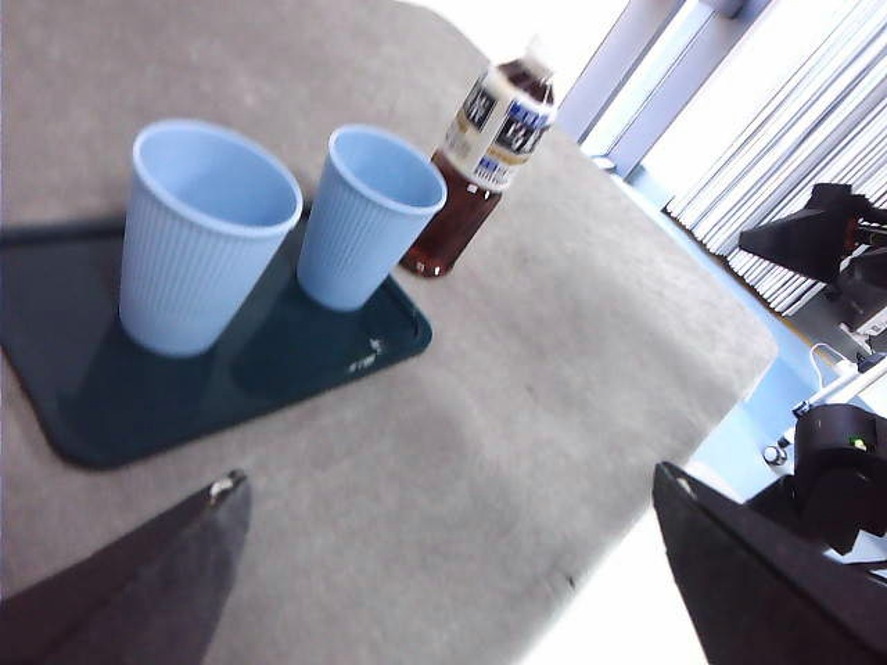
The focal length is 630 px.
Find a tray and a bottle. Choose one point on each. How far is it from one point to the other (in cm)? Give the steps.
Tray: pixel (115, 402), depth ≈ 33.3 cm
Bottle: pixel (506, 114), depth ≈ 45.3 cm
Gap across the image ≈ 29.0 cm
Depth gap = 45.3 − 33.3 = 12.0 cm
Straight-line distance = √(gap across the image² + depth gap²) = √(29.0² + 12.0²) = 31.4 cm
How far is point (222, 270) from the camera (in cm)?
32.1
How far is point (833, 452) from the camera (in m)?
0.454
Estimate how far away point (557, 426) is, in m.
0.511
